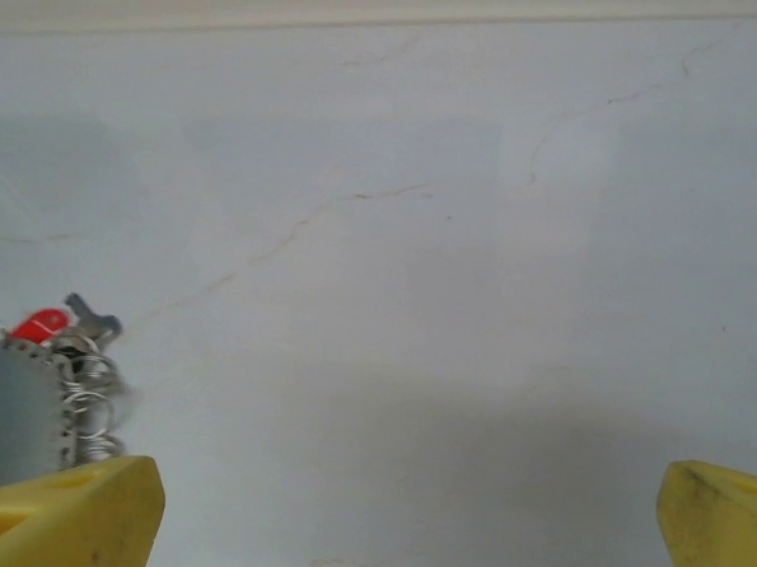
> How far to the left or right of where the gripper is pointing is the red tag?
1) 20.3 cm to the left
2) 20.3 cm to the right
1) 20.3 cm to the left
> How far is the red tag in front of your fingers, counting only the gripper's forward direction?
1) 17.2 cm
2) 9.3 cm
1) 17.2 cm
